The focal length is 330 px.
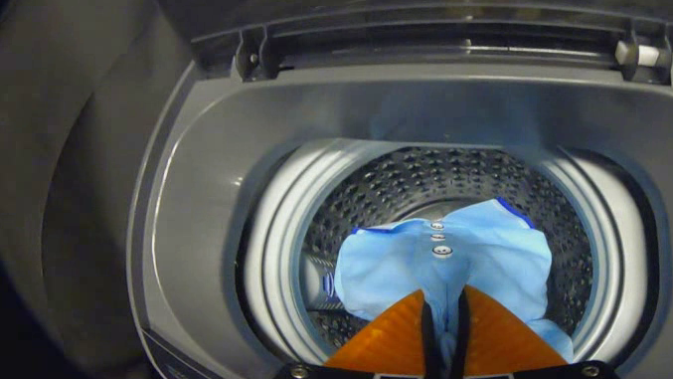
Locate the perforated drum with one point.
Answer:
(405, 180)

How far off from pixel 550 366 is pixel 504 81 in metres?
0.14

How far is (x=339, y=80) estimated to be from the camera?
16.5 centimetres

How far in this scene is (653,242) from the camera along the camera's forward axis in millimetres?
133

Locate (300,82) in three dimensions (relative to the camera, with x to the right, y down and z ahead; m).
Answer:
(-0.023, -0.067, 0.175)

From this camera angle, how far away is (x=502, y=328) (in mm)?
95

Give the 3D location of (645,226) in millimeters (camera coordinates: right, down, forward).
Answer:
(192, 36, 139)

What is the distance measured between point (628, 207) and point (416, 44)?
18.6 cm

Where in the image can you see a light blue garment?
(496,257)

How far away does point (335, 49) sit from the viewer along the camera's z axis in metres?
0.19

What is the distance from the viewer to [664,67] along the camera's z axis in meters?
0.09

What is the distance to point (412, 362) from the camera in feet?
0.29

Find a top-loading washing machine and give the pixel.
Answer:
(207, 200)

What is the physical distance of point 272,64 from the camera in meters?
0.19

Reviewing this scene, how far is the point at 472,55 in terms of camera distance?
0.500 feet

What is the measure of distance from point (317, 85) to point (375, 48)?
4.6cm

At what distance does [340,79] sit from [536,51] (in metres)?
0.11
